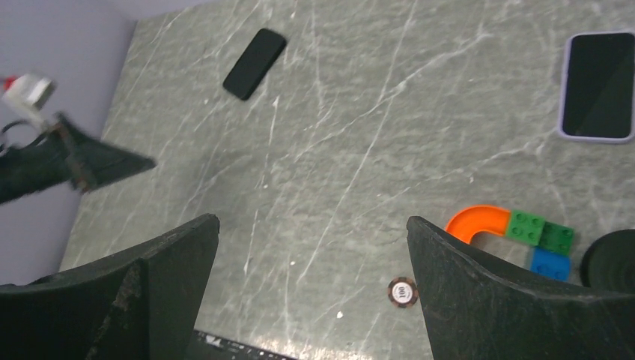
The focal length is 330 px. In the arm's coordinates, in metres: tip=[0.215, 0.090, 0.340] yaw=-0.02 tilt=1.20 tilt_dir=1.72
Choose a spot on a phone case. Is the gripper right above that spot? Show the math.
Phone case: pixel (607, 140)
Spot straight below the gripper: (418, 257)
Gap right in the image ≈ 0.236 m
Gap up in the image ≈ 0.131 m
Image right, in the arm's axes = (cos(yaw), sin(yaw)) = (cos(-0.02), sin(-0.02)) = (1.000, -0.020)
Image up, in the arm's axes = (-sin(yaw), cos(yaw)) = (0.020, 1.000)
Move = gap right × image right + gap up × image up = 0.236 × (1.000, -0.020) + 0.131 × (0.020, 1.000) = (0.239, 0.126) m
Target = tip + move = (0.215, 0.090) + (0.239, 0.126) = (0.454, 0.216) m
Length of the move = √(0.239² + 0.126²) = 0.270 m
Lined up (within 0.02 m)? 0.270 ≥ 0.02, so no
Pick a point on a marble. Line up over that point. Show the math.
Marble: pixel (393, 125)
Spot straight below the gripper: (418, 257)
Gap right in the image ≈ -0.021 m
Gap up in the image ≈ 0.201 m
Image right, in the arm's axes = (cos(yaw), sin(yaw)) = (cos(-0.02), sin(-0.02)) = (1.000, -0.020)
Image up, in the arm's axes = (-sin(yaw), cos(yaw)) = (0.020, 1.000)
Move = gap right × image right + gap up × image up = -0.021 × (1.000, -0.020) + 0.201 × (0.020, 1.000) = (-0.017, 0.201) m
Target = tip + move = (0.215, 0.090) + (-0.017, 0.201) = (0.198, 0.291) m
Length of the move = √((-0.017)² + 0.201²) = 0.202 m
Already lined up (within 0.02 m)? 0.202 ≥ 0.02, so no
